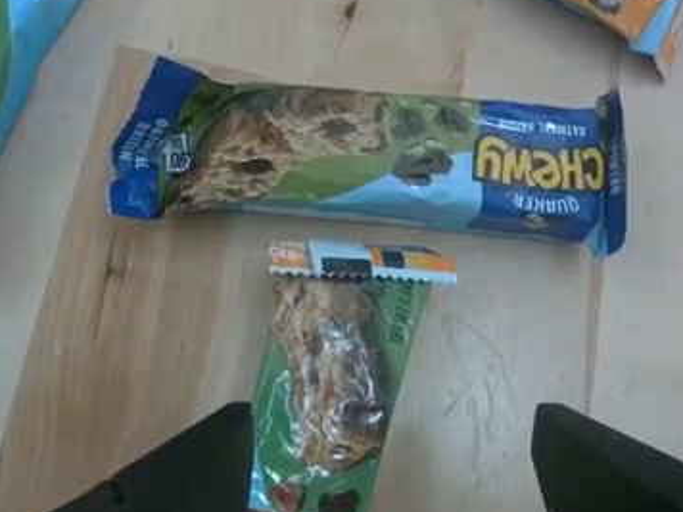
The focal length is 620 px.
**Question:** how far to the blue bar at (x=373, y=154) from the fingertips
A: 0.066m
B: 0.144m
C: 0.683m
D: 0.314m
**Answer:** A: 0.066m

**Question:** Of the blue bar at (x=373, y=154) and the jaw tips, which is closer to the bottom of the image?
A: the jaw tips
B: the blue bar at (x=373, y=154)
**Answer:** A: the jaw tips

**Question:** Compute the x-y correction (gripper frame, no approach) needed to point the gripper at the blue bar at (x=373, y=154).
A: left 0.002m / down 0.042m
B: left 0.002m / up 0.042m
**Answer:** B: left 0.002m / up 0.042m

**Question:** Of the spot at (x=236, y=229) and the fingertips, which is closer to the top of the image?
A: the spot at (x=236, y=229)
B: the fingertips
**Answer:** A: the spot at (x=236, y=229)

